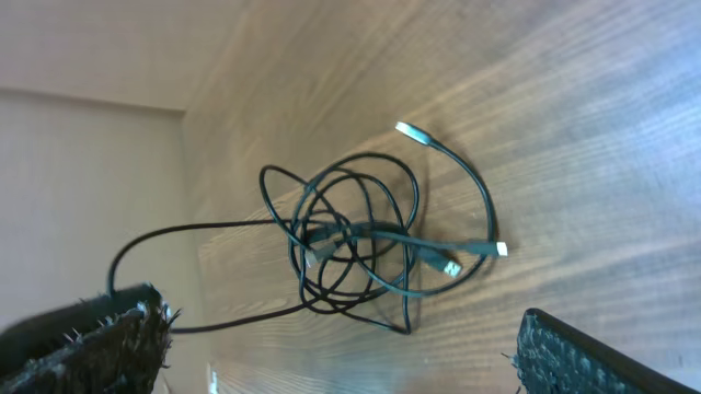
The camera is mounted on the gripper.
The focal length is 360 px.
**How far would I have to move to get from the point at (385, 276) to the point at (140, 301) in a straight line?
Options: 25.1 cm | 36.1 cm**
25.1 cm

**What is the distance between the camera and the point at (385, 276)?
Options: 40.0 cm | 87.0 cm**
40.0 cm

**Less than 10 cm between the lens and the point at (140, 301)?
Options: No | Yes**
No

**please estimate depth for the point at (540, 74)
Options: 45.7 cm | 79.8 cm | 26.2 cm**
26.2 cm

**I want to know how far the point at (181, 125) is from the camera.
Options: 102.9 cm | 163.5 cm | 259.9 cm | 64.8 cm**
102.9 cm

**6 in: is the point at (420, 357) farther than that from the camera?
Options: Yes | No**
Yes

